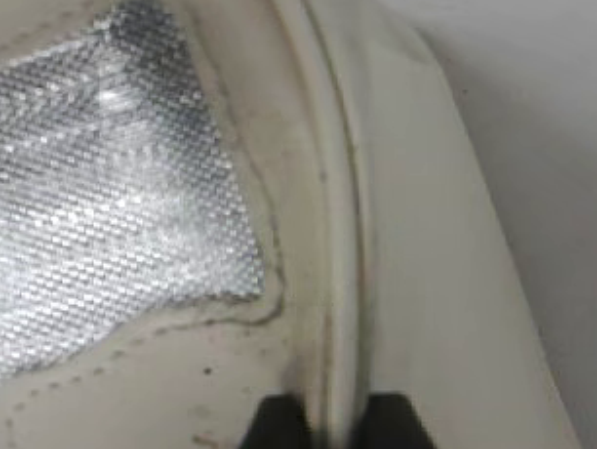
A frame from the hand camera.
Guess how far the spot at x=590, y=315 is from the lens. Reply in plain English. It's about 24.0 cm away.
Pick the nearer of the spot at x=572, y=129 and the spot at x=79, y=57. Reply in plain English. The spot at x=79, y=57, I think.
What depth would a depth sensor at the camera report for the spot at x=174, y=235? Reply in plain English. 18.9 cm.
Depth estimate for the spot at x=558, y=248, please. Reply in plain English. 24.1 cm or so.
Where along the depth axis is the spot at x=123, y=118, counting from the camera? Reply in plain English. I'd say 18.9 cm.
